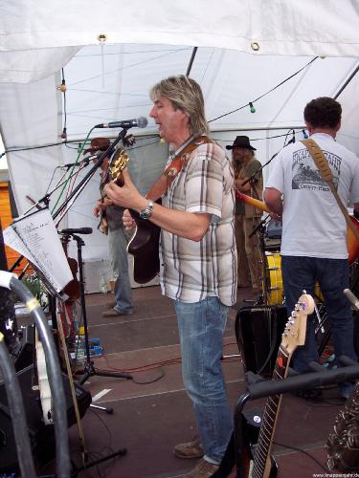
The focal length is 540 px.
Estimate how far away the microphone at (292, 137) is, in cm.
580.0
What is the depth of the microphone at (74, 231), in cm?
362.0
